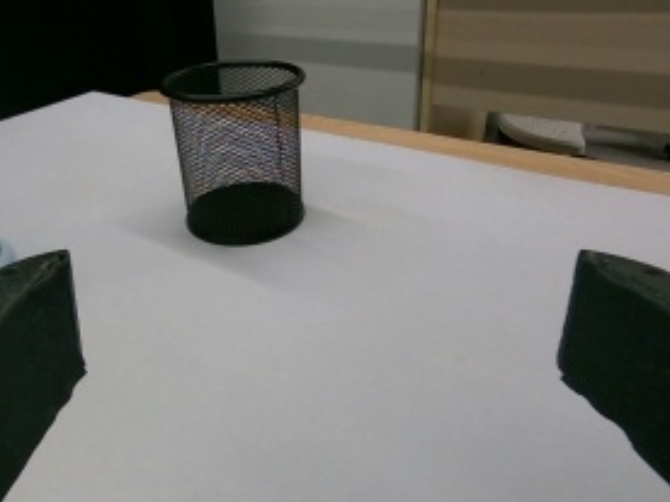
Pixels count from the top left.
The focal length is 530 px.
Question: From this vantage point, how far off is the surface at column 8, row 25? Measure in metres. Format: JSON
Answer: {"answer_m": 1.228}

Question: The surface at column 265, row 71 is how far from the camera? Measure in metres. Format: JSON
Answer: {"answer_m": 0.345}

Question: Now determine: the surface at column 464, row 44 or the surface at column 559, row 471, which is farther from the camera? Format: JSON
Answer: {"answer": "surface at column 464, row 44"}

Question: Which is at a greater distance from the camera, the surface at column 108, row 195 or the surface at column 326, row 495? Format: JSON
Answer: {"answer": "surface at column 108, row 195"}

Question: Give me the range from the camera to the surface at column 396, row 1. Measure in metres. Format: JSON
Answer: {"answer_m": 1.429}

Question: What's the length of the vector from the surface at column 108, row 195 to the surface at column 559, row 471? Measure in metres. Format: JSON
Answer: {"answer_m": 0.351}

